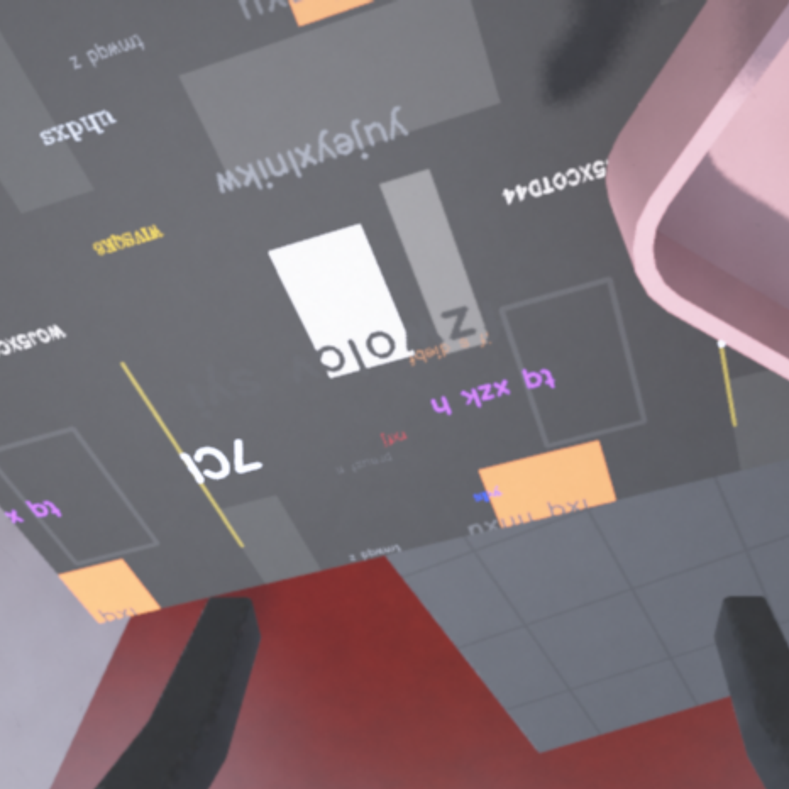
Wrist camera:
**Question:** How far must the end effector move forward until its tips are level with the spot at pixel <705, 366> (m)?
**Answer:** Roughly 0.135 m ahead of the tips.

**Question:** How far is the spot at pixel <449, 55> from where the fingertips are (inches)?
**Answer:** The spot at pixel <449, 55> is 5.7 in away.

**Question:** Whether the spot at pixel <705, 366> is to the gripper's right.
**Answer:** yes

